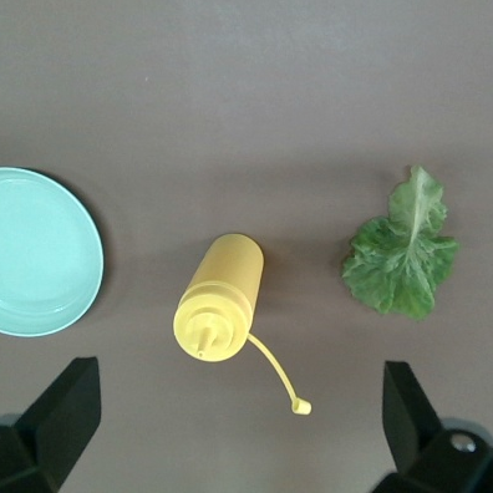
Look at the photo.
Question: How far are the tips of the gripper jaws from the leaf @ (395, 268) (centimeters)? Just the number.
Answer: 38.8

Question: Say whether the yellow squeeze bottle is less than 30 cm from the pincer tips. Yes or no?
Answer: yes

